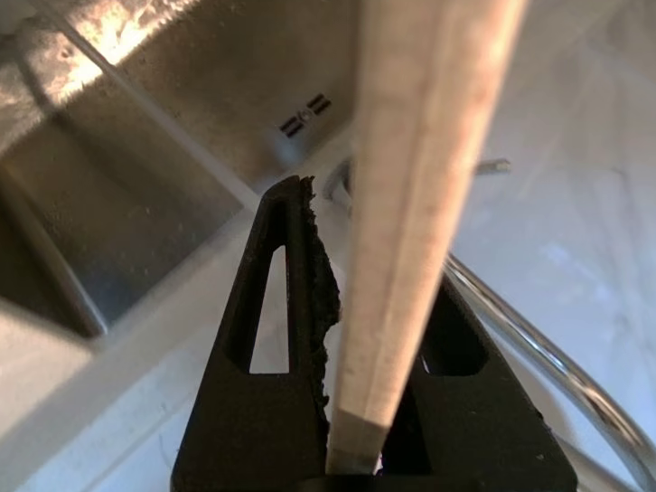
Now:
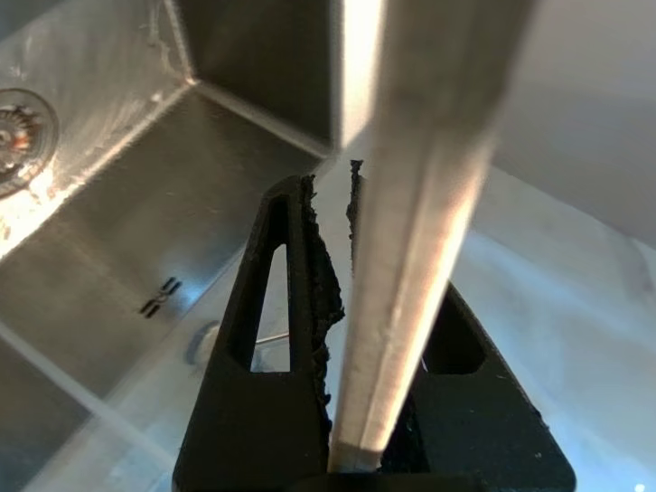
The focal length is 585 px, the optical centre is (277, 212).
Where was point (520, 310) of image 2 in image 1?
out of view
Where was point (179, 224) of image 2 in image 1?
[331, 38]
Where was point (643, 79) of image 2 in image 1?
out of view
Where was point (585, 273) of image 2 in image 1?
out of view
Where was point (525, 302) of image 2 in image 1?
out of view
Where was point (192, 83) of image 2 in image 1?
out of view
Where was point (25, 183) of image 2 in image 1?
out of view
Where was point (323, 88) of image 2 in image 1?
out of view
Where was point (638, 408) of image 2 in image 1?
out of view
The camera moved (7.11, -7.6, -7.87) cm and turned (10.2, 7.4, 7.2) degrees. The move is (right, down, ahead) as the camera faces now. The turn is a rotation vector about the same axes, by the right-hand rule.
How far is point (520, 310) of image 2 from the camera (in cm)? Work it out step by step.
In image 1: out of view, so can't triangulate
Depth by eye ≈ 66.2 cm
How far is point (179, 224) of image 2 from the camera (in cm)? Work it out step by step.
In image 1: (331, 38)
Lens distortion: small
With the camera's turn undone = (331, 38) rotated by (-10.2, -7.4, -7.2) degrees = (240, 146)
Disparity in y = 146 - 224 = -78 px
Pixels from centre = 146 - 212 = -66 px
Depth = (focal length * move down - pixels from centre * move ahead) / disparity = (585 * (-7.6) - (-66) * (-7.87)) / (-78) = (-4446 - 519.42) / (-78) = -4965.42 / (-78) = 63.7 cm
